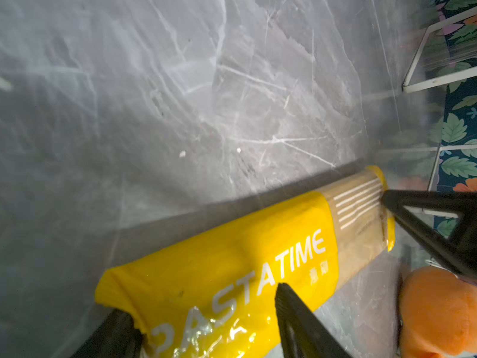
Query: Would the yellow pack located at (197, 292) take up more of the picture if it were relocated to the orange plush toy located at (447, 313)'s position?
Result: no
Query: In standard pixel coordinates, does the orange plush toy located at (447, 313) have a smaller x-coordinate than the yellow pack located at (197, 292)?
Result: no
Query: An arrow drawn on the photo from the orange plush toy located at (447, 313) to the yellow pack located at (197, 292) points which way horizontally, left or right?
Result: left
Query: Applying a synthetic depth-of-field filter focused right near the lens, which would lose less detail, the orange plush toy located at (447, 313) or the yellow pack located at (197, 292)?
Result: the yellow pack
